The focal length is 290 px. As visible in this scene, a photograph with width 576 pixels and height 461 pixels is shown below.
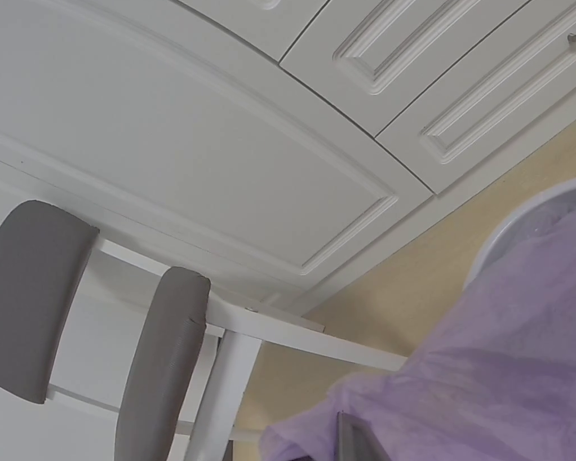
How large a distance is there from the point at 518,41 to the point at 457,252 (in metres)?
0.383

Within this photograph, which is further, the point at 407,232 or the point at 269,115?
the point at 407,232

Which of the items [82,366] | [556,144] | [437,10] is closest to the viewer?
[437,10]

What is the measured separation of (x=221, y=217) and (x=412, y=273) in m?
0.416

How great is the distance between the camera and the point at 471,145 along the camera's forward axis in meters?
0.439

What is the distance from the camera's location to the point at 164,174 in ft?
1.636

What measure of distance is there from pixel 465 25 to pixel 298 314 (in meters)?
0.785

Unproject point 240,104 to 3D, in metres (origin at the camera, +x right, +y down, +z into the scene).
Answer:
(-0.071, -0.183, 0.415)

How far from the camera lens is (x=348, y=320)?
69.6 cm

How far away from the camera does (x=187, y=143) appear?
459 mm

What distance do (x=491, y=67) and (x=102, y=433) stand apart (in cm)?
129.7

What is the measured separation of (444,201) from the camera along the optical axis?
0.539 m

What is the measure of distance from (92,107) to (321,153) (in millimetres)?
373

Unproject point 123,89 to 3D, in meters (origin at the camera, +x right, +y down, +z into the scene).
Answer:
(-0.245, -0.209, 0.391)

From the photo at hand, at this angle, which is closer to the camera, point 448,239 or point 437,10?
point 437,10

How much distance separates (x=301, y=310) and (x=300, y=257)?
0.248 m

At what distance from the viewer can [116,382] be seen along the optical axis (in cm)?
63.9

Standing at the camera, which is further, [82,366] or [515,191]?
[82,366]

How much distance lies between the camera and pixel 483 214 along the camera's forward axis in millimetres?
494

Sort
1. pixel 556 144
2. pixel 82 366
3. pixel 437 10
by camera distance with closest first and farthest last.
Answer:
pixel 437 10
pixel 556 144
pixel 82 366

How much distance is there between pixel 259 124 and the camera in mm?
438

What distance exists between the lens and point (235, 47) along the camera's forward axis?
0.358 m

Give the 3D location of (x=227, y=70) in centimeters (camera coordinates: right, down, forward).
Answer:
(-8.5, -21.8, 38.0)
